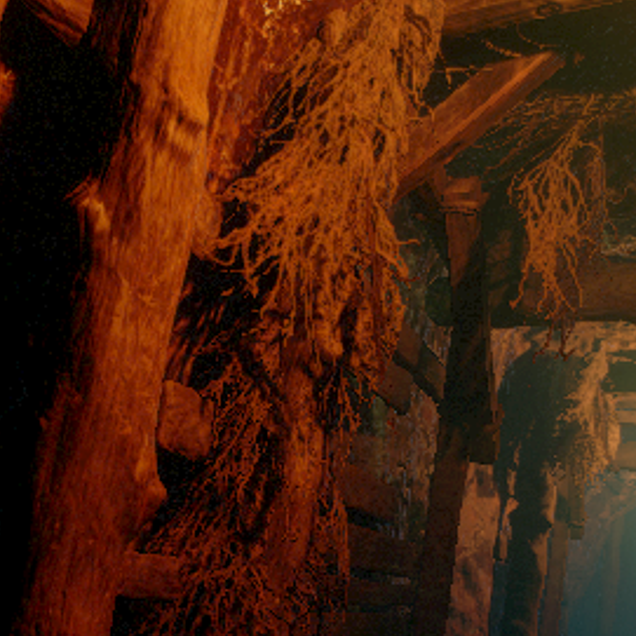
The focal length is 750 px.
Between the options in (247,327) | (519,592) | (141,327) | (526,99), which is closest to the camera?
(141,327)

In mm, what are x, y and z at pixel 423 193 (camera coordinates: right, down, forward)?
(513, -621, 4429)

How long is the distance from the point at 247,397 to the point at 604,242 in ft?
14.1

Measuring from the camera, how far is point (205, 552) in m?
2.54

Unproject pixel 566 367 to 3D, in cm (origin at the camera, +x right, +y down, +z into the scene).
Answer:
(256, 62, 885)

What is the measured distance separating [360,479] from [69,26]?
2.84m

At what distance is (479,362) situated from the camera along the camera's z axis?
4.92 meters

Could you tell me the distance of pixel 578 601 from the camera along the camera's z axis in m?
18.2

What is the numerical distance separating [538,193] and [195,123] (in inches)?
99.5

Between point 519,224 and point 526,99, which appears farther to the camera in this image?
point 519,224

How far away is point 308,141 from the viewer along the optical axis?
298cm

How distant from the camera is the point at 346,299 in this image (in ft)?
9.76

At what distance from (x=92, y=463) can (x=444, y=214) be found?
10.4 ft

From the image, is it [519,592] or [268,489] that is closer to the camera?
[268,489]

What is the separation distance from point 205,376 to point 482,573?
231 inches

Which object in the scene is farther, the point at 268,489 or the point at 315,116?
the point at 315,116

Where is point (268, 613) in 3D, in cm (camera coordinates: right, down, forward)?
(-17, 105, 254)

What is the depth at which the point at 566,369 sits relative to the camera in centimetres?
872

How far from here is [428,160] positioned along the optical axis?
389cm

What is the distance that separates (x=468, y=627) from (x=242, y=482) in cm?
611

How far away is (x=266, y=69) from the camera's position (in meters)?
3.09

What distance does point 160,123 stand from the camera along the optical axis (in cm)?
195

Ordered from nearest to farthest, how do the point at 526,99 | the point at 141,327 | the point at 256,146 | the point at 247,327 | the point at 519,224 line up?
the point at 141,327 < the point at 247,327 < the point at 256,146 < the point at 526,99 < the point at 519,224
